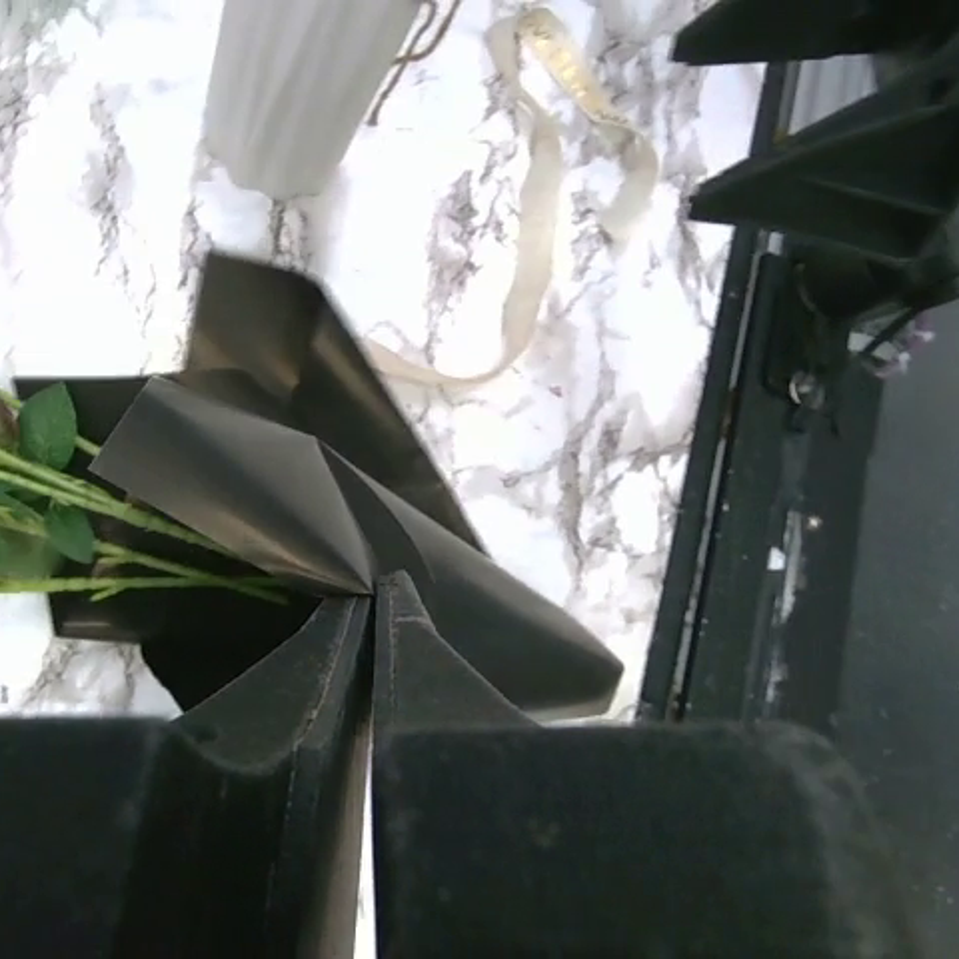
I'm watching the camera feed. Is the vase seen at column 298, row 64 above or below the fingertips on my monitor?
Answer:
Above.
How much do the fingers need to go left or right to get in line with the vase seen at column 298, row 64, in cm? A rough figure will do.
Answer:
Left by 4 cm.
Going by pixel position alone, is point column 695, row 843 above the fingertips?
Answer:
No.
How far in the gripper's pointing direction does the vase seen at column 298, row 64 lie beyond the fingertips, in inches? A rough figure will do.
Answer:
About 11 in.
